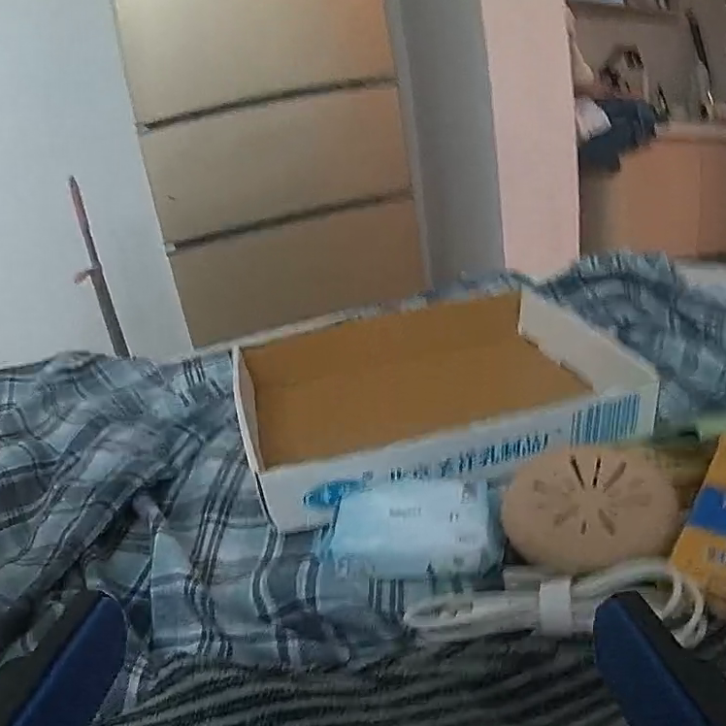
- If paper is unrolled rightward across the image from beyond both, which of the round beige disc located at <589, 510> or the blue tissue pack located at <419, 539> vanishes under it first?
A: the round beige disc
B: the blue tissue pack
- B
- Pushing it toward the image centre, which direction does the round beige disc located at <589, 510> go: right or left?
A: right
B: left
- B
